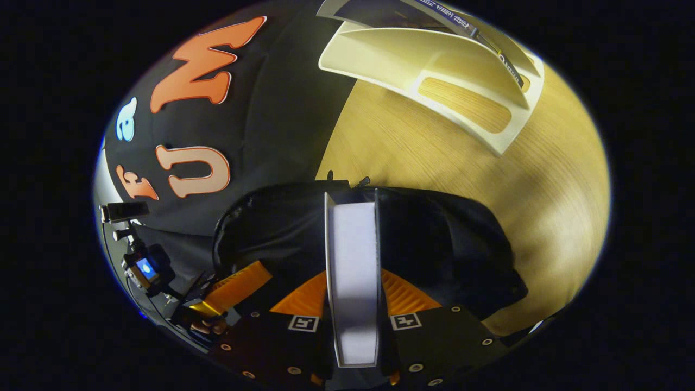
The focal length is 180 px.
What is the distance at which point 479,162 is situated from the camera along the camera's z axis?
17.8 centimetres

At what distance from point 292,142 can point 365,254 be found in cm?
58.8

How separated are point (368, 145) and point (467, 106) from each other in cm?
26.6

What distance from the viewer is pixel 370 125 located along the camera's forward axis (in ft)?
1.313

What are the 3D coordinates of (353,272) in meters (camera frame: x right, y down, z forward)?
(0.004, 0.055, 0.108)

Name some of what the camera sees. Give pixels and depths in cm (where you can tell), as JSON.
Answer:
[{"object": "shelf", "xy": [434, 65]}, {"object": "book", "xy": [353, 277], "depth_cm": 10.6}, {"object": "dark open bag", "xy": [434, 250]}]

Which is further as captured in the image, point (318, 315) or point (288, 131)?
point (288, 131)

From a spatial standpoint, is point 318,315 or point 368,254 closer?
point 318,315

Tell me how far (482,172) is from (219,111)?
0.644m

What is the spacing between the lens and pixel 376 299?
0.099 meters

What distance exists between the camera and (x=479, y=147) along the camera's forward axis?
0.176 m

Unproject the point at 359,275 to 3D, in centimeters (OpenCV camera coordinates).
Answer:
(0.7, 5.7, 10.7)

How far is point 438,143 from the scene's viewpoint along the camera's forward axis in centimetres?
23.6

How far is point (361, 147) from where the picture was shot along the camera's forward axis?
1.431 feet

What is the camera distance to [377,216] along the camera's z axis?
114 mm

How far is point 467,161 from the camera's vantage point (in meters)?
0.194

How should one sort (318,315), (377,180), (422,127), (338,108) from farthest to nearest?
(338,108) → (377,180) → (422,127) → (318,315)

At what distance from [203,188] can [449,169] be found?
0.862 m
